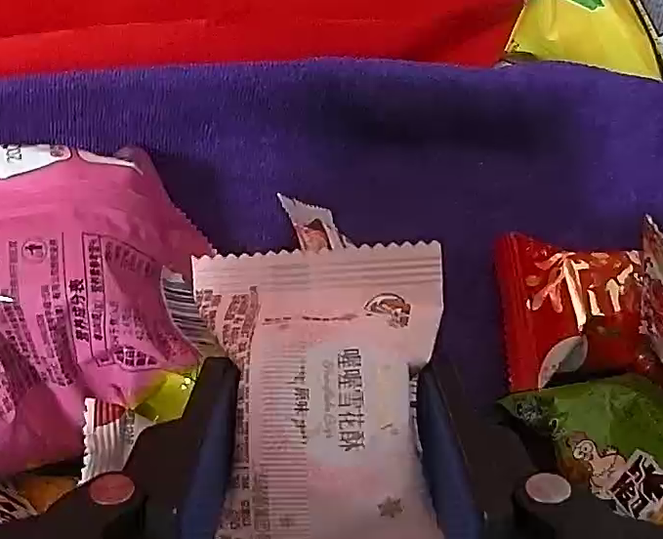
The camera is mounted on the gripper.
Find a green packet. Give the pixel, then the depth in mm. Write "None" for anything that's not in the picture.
631,453, 140 mm
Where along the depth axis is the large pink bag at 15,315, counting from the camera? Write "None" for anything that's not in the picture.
113 mm
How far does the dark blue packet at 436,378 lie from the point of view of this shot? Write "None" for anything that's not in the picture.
None
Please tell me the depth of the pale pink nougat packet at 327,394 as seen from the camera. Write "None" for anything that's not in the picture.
110 mm
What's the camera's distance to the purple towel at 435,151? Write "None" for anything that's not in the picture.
217 mm
